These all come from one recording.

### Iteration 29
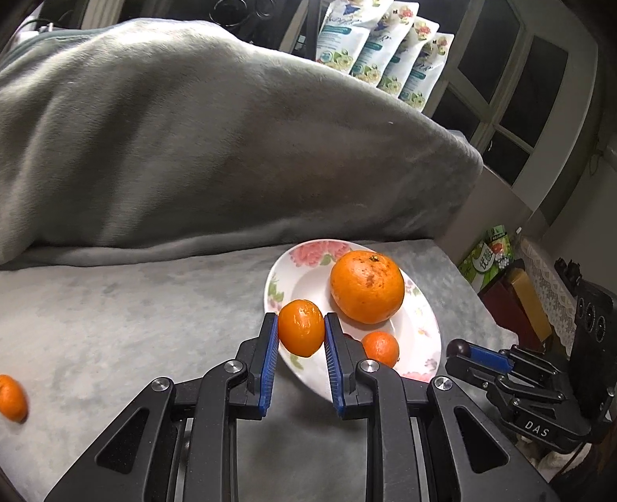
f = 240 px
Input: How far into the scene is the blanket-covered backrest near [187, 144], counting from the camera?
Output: Around 15.2cm.
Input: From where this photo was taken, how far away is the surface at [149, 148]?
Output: 14.3cm, roughly.
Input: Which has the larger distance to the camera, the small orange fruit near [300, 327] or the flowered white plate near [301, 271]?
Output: The flowered white plate is farther.
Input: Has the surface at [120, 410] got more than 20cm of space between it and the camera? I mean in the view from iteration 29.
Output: No.
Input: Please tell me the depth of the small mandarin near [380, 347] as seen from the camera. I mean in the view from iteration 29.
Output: Depth: 16.8cm.

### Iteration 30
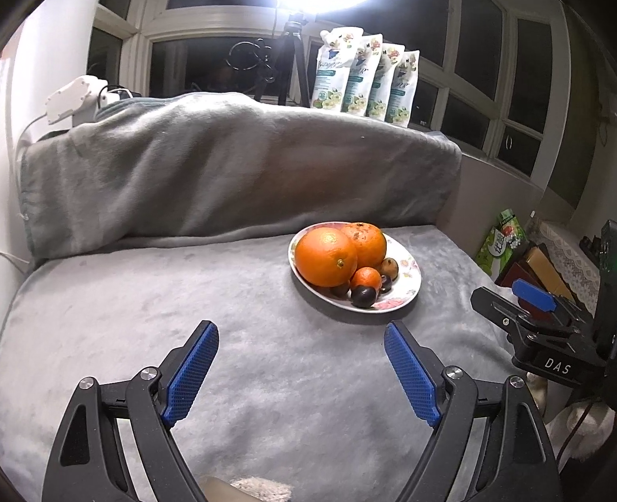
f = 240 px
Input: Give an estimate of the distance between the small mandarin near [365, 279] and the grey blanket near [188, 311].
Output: I'd say 20.1cm.
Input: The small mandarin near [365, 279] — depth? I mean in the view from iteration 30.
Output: The camera is 26.7cm from the small mandarin near [365, 279].
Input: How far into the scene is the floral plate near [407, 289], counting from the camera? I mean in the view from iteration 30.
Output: Maybe 28.3cm.
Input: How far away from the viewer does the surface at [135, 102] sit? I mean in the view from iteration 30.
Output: Depth: 21.1cm.
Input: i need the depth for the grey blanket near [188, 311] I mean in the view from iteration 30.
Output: I'd estimate 23.7cm.
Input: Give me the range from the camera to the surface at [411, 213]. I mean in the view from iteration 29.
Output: The depth is 34.2cm.
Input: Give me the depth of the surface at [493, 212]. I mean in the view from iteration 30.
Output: The depth is 60.3cm.
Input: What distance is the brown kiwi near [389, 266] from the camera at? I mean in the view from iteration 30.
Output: It's about 30.7cm away.
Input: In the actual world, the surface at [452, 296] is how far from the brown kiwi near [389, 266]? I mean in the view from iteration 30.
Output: Straight line: 11.9cm.
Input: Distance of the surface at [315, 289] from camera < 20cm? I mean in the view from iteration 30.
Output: No.
